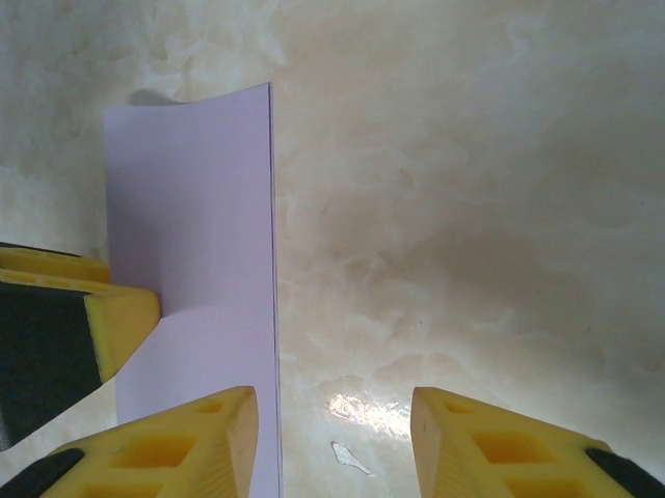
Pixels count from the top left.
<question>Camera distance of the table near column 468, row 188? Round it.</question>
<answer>11cm</answer>
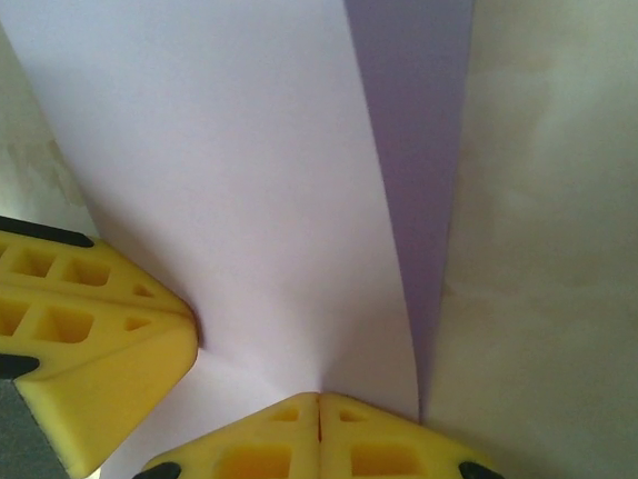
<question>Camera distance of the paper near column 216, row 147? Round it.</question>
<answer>9cm</answer>
